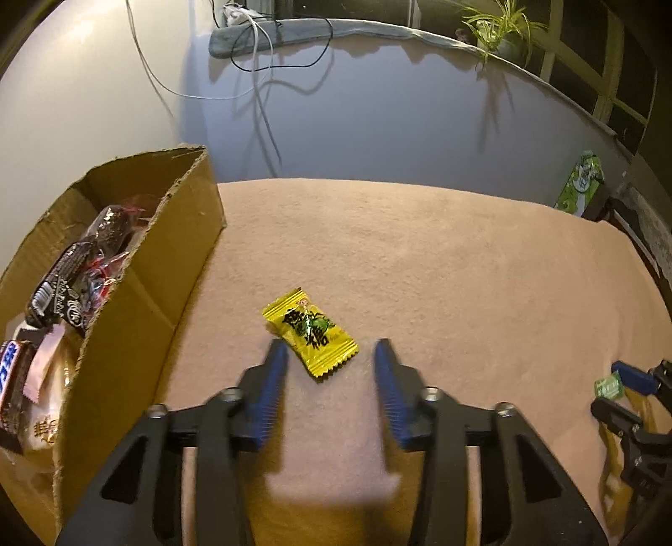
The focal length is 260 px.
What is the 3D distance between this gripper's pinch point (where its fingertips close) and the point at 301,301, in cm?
2.8

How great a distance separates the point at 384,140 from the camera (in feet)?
1.818

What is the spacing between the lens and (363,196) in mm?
209

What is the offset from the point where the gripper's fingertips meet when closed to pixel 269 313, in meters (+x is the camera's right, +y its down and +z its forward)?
(-0.032, -0.016, 0.002)

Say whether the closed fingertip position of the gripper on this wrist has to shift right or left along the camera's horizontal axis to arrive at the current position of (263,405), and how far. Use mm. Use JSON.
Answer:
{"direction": "left", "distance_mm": 22}

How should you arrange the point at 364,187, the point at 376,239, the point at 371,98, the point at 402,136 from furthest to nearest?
1. the point at 402,136
2. the point at 371,98
3. the point at 364,187
4. the point at 376,239

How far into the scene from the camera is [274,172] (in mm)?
619

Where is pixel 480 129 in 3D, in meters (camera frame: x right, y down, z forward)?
(0.387, -0.387, 0.507)

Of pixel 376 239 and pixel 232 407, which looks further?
pixel 376 239

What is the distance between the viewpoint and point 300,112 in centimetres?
49.8

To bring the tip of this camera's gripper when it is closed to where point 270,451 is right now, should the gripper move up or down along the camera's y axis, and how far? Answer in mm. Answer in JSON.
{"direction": "down", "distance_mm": 43}

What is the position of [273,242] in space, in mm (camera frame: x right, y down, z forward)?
(-40, -25, 173)

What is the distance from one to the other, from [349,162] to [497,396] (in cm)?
61.1

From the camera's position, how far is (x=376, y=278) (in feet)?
0.517

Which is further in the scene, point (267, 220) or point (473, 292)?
point (267, 220)

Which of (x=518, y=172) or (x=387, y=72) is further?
(x=518, y=172)

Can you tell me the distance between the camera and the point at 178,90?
344 millimetres

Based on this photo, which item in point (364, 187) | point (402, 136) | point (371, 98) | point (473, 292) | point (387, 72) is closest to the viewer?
point (473, 292)

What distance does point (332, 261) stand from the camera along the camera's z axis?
0.541 feet

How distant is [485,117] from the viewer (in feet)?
1.568

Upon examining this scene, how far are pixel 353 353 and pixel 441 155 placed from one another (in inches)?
25.25

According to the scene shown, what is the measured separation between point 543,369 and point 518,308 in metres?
0.048

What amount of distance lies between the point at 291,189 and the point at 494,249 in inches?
7.03

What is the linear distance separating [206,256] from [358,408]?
5.19 inches

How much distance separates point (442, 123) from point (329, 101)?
0.281 m

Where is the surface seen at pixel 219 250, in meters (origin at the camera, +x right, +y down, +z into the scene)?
(-0.078, -0.020, 0.168)

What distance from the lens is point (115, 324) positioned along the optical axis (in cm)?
7.3
